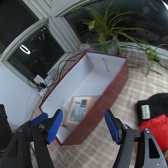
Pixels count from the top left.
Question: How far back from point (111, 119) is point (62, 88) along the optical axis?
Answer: 229 millimetres

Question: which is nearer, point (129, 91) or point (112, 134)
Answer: point (112, 134)

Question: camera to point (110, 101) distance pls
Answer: 223 millimetres

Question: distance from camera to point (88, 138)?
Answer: 215 millimetres

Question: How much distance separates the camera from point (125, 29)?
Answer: 257 millimetres

